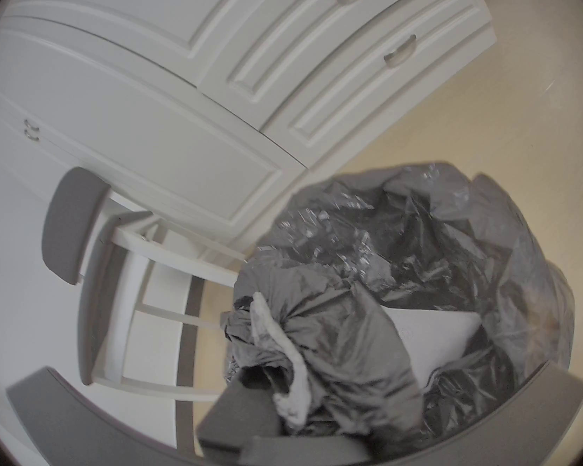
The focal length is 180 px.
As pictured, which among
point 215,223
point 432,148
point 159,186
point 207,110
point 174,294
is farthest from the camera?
point 174,294

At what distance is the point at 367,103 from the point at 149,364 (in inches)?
53.19

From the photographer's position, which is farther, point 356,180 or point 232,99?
point 232,99

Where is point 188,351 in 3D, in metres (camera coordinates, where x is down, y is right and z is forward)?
(0.645, -0.557, 0.804)

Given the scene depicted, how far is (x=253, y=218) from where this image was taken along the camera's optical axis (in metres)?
0.664

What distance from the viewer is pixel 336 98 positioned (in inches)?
14.45

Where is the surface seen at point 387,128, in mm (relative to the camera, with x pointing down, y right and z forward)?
(-298, 278, 439)

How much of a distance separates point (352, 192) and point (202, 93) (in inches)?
16.93

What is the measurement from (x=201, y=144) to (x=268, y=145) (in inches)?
7.17

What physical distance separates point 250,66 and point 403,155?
1.325 ft

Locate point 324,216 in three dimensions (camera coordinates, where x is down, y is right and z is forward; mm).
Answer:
(-13, 26, 143)

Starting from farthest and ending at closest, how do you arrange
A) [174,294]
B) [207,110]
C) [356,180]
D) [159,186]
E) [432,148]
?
[174,294] → [159,186] → [207,110] → [432,148] → [356,180]

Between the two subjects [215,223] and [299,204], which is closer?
[299,204]

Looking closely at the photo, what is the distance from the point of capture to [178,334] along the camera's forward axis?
827 mm

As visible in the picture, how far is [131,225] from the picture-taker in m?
0.269

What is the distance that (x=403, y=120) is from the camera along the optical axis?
15.91 inches

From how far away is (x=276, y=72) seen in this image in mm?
308

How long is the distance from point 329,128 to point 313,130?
4.5 centimetres

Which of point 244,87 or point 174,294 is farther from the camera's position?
point 174,294

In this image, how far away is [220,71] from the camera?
0.290m

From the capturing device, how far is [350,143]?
472mm

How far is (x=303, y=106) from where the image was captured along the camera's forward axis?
1.247ft

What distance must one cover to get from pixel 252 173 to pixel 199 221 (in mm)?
297
